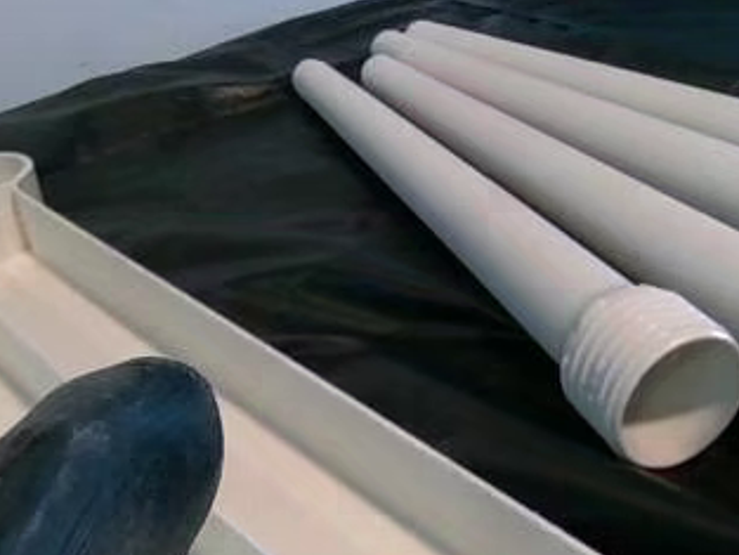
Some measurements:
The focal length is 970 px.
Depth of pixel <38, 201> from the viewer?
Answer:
About 43.2 centimeters.
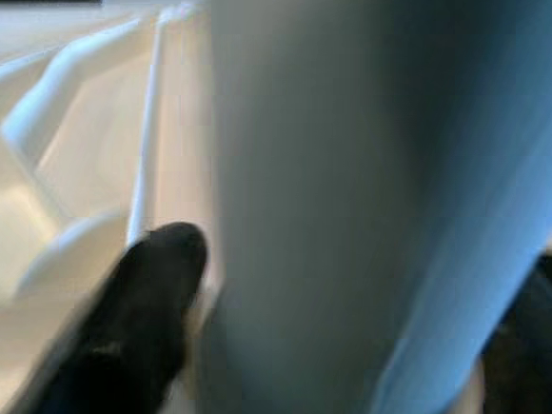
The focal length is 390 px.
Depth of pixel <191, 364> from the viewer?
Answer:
About 7.0 centimeters.
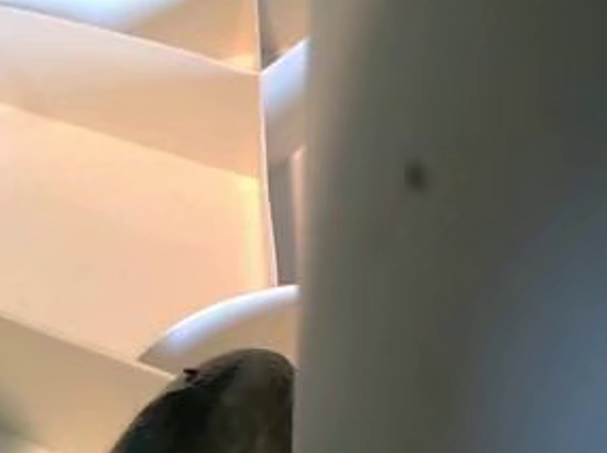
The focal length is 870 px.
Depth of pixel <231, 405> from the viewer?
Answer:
About 7.3 centimeters.
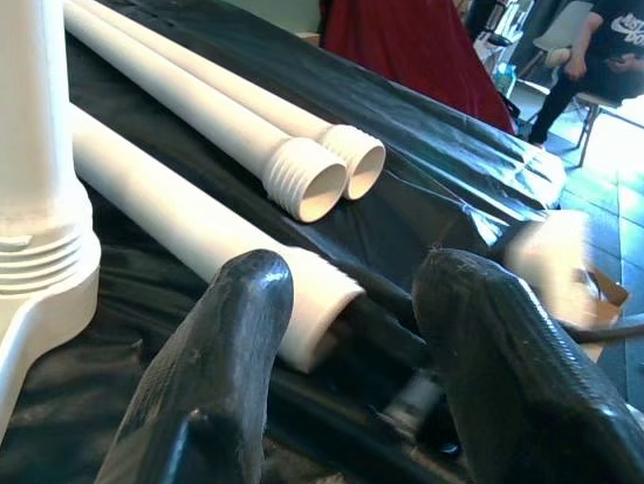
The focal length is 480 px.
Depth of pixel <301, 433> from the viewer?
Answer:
About 18.9 centimeters.
